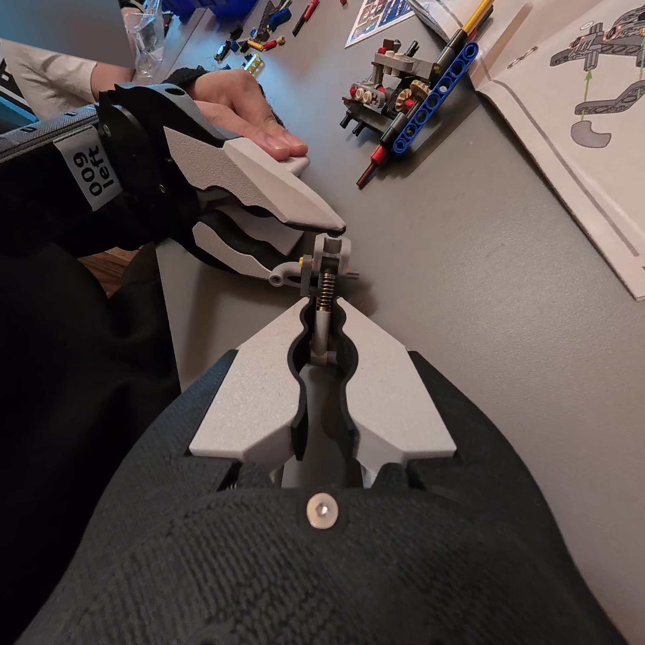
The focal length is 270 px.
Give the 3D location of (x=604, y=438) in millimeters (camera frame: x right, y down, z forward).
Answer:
(91, 37, 87)

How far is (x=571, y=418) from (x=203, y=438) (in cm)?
11.7

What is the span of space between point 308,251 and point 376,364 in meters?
0.12

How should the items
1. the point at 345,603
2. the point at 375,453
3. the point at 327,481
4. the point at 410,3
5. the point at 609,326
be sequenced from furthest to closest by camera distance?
the point at 410,3
the point at 327,481
the point at 609,326
the point at 375,453
the point at 345,603

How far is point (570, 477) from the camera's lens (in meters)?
0.09

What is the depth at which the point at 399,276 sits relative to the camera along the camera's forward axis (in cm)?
14.5

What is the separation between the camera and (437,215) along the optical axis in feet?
0.47

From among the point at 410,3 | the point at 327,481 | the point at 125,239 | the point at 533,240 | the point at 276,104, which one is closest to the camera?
the point at 533,240

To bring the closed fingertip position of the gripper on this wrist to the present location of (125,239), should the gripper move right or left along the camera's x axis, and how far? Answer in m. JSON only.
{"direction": "left", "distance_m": 0.255}

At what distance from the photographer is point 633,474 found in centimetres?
8.2

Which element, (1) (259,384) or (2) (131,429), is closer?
(1) (259,384)

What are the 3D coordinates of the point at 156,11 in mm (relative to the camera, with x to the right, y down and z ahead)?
(-402, -751, 654)

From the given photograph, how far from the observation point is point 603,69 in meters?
0.11

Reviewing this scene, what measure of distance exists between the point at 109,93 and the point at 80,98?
1.13 m

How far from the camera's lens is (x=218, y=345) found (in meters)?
0.22

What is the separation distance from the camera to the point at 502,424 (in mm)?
103

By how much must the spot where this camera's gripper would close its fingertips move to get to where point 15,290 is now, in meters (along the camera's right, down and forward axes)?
(-0.239, -0.010, 0.059)

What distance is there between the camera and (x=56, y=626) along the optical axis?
0.04 metres

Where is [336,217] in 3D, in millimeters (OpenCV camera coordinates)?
(7, -49, 127)

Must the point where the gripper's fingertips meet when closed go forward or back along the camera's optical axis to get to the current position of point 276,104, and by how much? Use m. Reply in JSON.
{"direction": "forward", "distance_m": 0.125}

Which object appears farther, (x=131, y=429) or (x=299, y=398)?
(x=131, y=429)

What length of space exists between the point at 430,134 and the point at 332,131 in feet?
0.29

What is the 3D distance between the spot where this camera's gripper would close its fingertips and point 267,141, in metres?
0.09

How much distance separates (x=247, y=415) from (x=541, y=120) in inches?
6.78

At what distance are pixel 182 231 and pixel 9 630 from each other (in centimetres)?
24.8

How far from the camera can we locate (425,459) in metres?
0.06
